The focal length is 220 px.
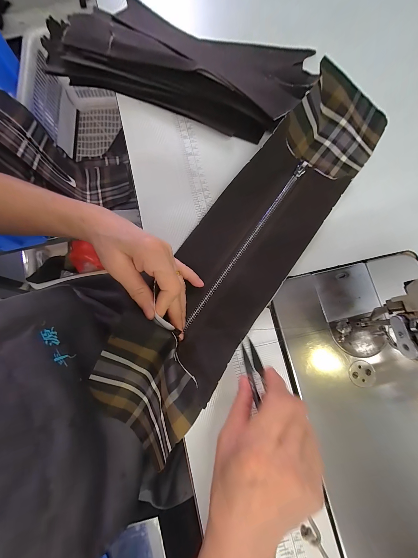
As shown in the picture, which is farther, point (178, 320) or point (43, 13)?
point (43, 13)

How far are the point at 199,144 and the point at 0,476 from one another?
1.152 feet

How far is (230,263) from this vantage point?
0.25 metres

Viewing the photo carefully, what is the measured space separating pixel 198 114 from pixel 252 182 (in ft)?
0.37

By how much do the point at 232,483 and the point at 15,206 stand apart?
322mm

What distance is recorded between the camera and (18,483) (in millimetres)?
121

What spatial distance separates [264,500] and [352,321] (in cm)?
19.1

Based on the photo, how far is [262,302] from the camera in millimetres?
241

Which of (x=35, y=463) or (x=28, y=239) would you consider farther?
(x=28, y=239)

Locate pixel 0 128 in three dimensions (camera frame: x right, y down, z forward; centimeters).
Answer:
(-35.1, -25.0, 37.1)

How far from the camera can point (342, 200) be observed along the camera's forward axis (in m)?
0.28

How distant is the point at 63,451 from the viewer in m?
0.16

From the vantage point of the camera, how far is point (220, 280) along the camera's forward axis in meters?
0.25

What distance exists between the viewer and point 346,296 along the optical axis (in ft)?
0.82

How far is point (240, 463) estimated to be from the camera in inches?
5.36

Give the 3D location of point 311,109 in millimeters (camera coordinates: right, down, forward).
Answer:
(122, -199, 278)

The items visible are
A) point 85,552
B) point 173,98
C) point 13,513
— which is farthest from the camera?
point 173,98

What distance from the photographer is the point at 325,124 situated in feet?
0.96

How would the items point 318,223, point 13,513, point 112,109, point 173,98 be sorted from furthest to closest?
point 112,109, point 173,98, point 318,223, point 13,513

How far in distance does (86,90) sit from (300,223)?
660 millimetres

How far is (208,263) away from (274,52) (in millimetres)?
319

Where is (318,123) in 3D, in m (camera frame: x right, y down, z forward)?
(0.136, -0.191, 0.291)
